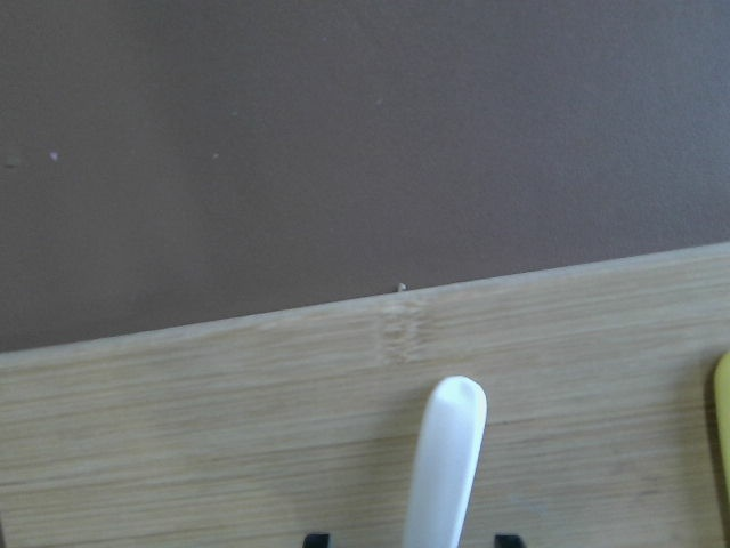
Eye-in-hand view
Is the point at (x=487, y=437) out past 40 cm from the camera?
no
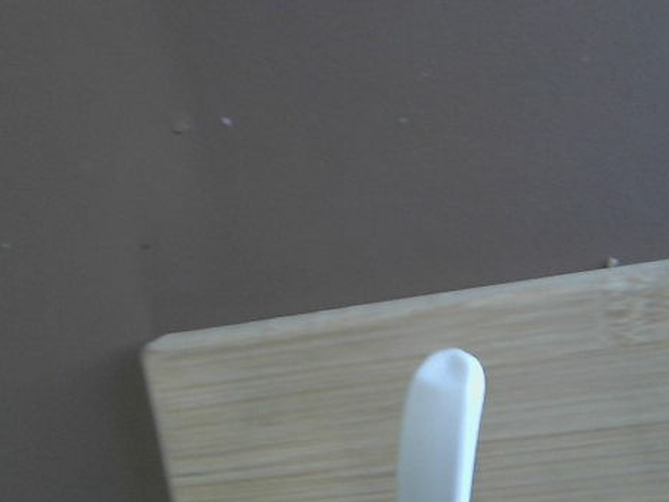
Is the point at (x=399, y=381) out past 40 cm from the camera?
no
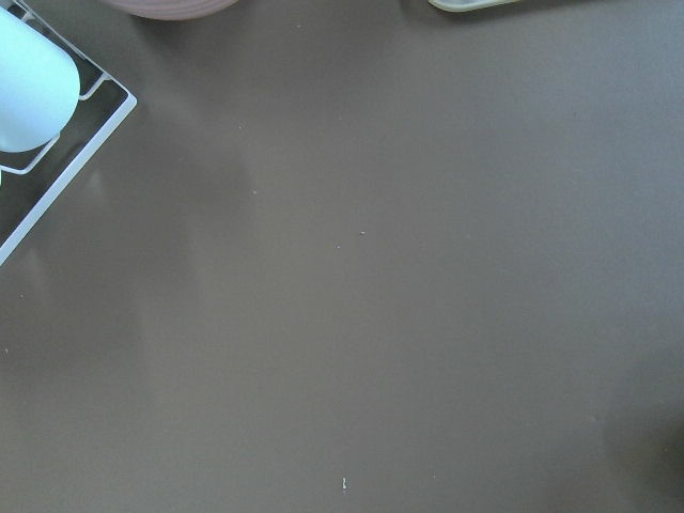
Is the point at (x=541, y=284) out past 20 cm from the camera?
yes
